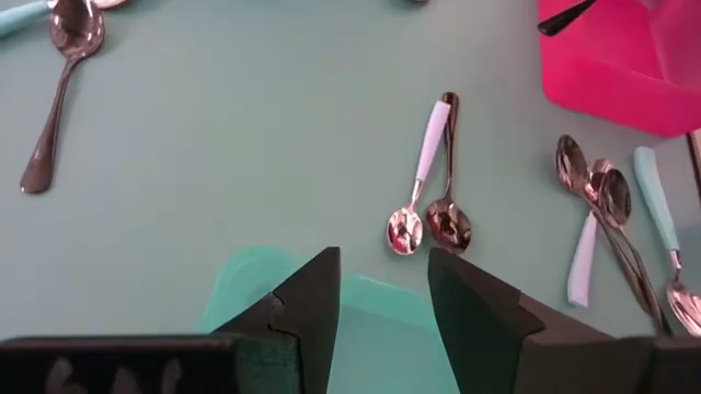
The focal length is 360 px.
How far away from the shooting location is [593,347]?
0.142 feet

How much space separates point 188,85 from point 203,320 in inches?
7.49

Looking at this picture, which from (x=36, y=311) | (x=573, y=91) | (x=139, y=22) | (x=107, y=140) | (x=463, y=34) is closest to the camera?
(x=36, y=311)

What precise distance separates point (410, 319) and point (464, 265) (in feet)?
0.606

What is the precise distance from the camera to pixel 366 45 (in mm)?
354

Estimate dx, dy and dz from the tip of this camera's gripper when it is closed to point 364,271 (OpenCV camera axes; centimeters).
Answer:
(-0.2, 3.5, 15.9)

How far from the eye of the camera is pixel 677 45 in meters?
0.433

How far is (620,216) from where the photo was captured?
0.328 meters

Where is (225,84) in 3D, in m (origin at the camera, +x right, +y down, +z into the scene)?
(-0.110, -0.100, 0.304)

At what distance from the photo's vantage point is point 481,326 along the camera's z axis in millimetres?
72

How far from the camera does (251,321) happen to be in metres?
0.062

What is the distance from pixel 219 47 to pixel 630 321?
429 mm

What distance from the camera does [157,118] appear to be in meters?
0.280

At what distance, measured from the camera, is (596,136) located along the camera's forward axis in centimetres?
37.3

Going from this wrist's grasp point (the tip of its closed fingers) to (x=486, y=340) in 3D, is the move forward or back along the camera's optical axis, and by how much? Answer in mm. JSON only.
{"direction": "back", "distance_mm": 40}

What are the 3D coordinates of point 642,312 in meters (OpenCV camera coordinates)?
(0.249, 0.097, 0.303)

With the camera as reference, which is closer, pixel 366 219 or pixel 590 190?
pixel 366 219

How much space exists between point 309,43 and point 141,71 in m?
0.148

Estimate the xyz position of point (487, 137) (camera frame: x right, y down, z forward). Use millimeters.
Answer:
(129, -61, 341)

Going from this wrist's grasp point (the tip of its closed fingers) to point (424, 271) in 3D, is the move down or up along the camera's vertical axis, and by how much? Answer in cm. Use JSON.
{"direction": "down", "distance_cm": 3.7}

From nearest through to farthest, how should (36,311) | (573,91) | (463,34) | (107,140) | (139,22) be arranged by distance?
(36,311), (107,140), (139,22), (573,91), (463,34)

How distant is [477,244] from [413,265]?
0.199ft

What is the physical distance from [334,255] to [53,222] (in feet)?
0.794

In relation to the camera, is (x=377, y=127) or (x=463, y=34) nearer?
(x=377, y=127)

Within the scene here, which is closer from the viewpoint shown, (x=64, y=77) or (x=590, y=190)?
(x=64, y=77)

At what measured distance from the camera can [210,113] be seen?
29.1 centimetres

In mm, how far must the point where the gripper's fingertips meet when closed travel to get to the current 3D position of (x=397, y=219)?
174
